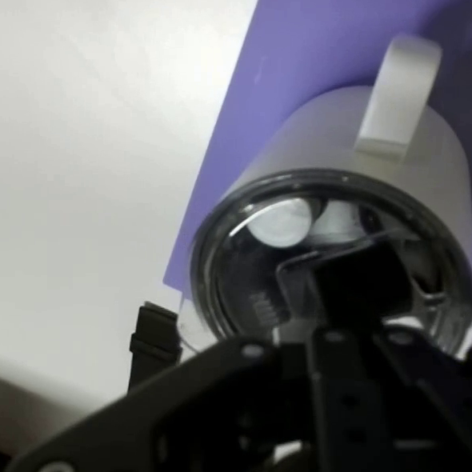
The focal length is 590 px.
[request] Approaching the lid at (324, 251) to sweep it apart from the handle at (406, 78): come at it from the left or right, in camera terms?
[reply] right
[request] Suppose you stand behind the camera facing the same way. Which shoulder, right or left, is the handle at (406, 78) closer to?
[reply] right
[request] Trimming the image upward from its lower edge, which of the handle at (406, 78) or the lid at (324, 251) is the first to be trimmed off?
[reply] the lid
